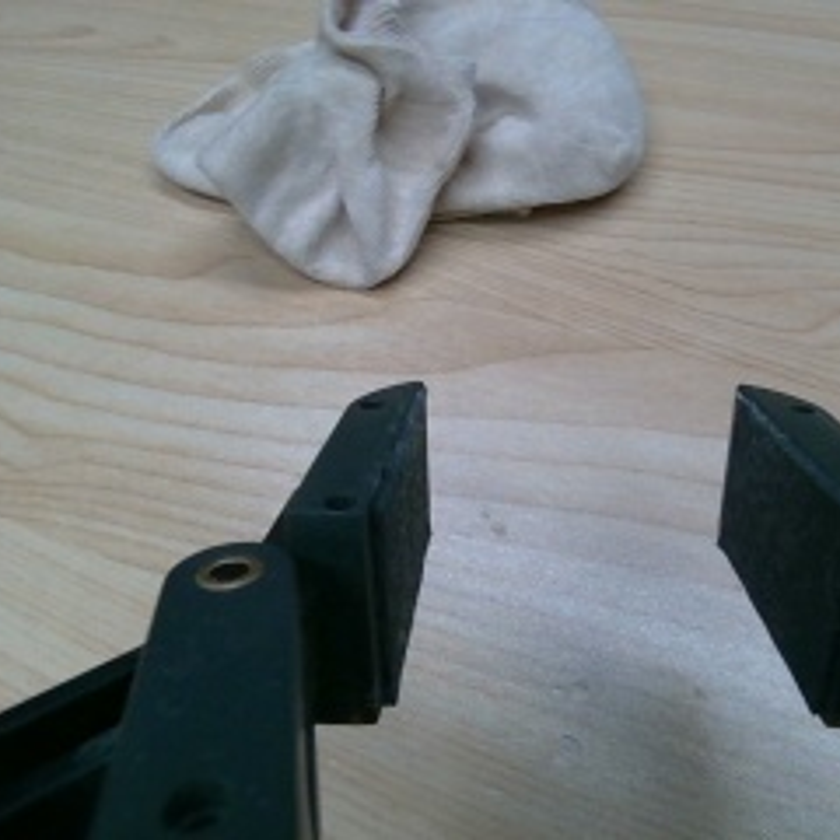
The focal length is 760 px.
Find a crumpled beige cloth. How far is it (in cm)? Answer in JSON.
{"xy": [414, 134], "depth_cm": 19.3}
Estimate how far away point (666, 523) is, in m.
0.145
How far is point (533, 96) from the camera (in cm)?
19.6
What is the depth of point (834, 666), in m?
0.075
